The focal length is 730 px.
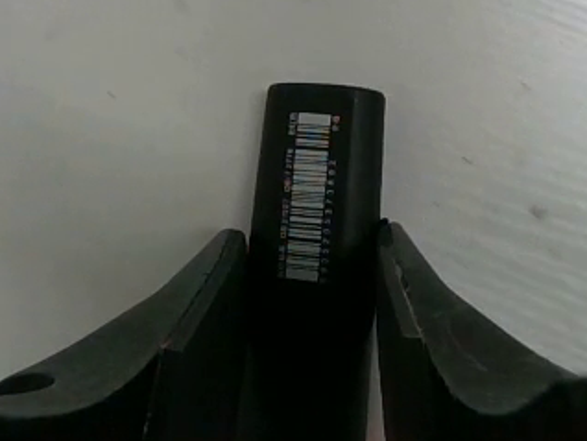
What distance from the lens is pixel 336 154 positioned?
137mm

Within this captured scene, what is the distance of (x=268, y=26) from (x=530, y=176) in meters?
0.061

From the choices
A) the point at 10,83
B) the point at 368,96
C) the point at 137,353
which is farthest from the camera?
the point at 10,83

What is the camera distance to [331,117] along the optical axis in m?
0.137

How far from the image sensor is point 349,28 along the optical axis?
146mm

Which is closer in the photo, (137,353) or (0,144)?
(137,353)

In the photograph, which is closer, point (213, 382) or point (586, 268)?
point (213, 382)

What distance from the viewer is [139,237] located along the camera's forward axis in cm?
15.9

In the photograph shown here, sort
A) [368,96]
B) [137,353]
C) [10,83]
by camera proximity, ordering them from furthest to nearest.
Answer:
[10,83]
[368,96]
[137,353]

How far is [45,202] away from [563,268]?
11.0 cm

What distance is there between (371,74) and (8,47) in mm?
79

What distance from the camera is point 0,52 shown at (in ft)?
0.520

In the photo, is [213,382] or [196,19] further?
[196,19]

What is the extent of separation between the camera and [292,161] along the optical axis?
0.138 meters

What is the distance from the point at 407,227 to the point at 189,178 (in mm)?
47

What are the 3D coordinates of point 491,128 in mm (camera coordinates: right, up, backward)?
(40, 19, -144)

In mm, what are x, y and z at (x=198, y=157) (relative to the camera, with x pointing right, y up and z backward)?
(-20, 13, -154)

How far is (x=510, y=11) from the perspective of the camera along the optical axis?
0.461 ft

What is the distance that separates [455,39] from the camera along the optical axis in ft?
0.468

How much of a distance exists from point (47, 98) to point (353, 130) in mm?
68

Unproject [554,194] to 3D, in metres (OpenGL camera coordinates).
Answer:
(0.052, 0.005, -0.144)

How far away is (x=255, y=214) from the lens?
0.144 meters

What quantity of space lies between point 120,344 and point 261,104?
0.240ft
